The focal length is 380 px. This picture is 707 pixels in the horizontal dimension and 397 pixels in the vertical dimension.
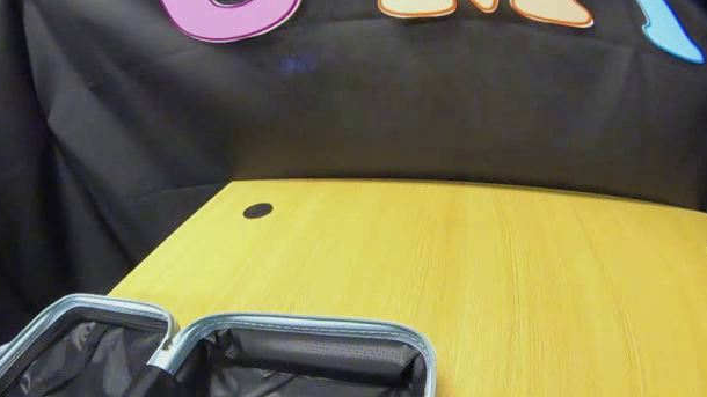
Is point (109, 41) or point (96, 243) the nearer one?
point (109, 41)

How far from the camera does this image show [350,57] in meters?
0.58

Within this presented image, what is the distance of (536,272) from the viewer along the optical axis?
1.329 ft

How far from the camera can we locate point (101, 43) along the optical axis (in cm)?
58.8

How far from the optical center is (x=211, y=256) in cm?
54.3

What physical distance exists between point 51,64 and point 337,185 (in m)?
0.73

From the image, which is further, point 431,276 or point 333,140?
point 333,140

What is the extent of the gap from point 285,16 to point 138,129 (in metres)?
0.41

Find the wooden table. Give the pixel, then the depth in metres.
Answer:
[495,289], 0.383 metres

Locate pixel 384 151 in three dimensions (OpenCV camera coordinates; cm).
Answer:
(5.8, -9.8, 67.2)

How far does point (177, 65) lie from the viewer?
0.61 metres

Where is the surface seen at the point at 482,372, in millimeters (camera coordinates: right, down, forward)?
(126, 163, 287)

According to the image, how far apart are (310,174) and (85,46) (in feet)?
1.92

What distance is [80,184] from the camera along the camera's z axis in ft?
2.44

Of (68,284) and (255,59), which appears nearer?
(255,59)

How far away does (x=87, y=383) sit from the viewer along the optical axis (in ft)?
1.00

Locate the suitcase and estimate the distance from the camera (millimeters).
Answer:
[425, 373], 257 millimeters

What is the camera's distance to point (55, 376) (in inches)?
12.19

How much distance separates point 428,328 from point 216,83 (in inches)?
22.58
